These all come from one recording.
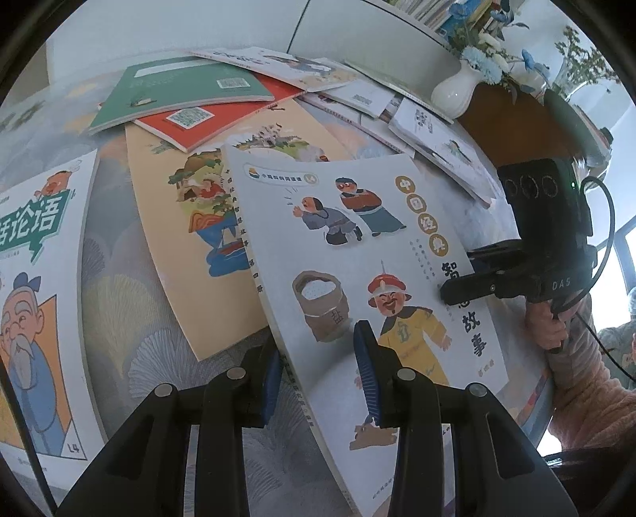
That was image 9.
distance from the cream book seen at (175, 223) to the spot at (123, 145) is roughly 9.7 cm
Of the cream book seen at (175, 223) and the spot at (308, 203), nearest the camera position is the cream book seen at (175, 223).
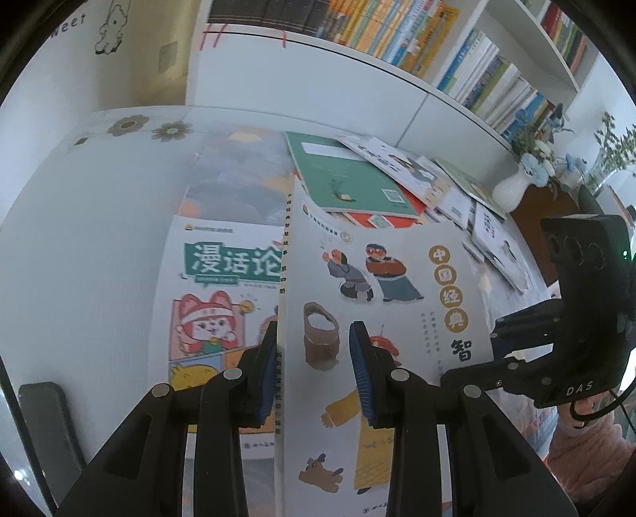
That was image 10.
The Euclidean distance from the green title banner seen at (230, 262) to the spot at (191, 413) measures 16.3 cm.
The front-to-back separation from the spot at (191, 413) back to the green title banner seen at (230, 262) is 15.1 cm.
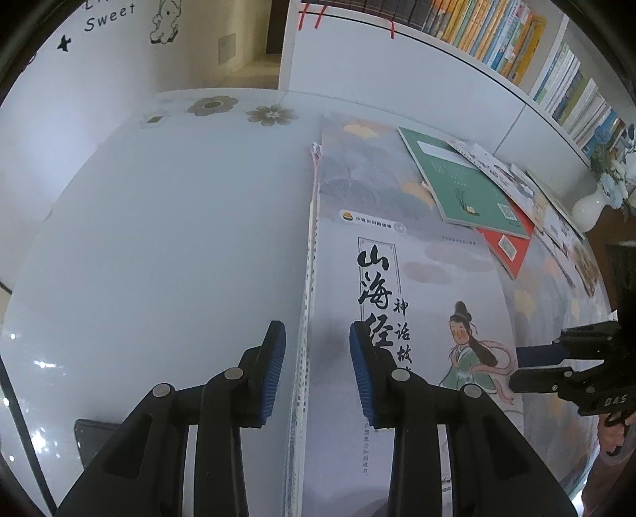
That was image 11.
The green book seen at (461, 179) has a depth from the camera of 28.1 cm.
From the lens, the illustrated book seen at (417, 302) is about 15.6 cm away.
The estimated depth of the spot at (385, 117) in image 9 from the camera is 27.3 cm.
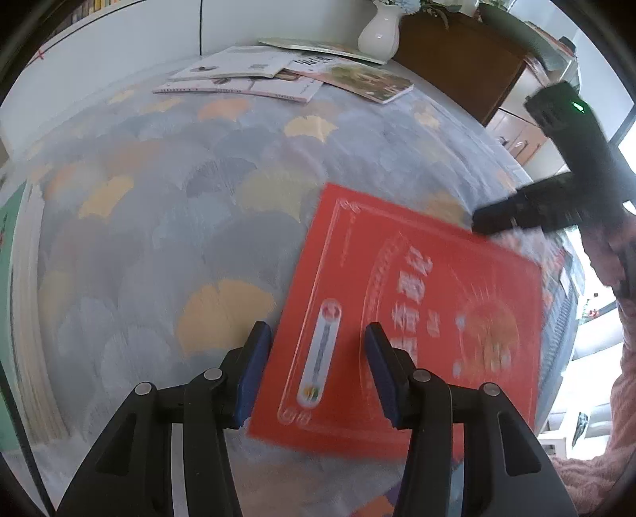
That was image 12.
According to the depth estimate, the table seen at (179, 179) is 15.6 cm from the camera.
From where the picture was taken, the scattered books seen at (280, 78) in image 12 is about 24.7 cm away.
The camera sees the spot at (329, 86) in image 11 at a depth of 36.8 cm.
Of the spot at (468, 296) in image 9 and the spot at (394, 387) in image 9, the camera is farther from the spot at (468, 296) in image 9.
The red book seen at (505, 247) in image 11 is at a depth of 22.6 cm.
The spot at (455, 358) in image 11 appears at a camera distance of 14.0 cm.
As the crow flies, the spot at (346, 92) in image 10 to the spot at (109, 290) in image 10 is 52.2 cm.
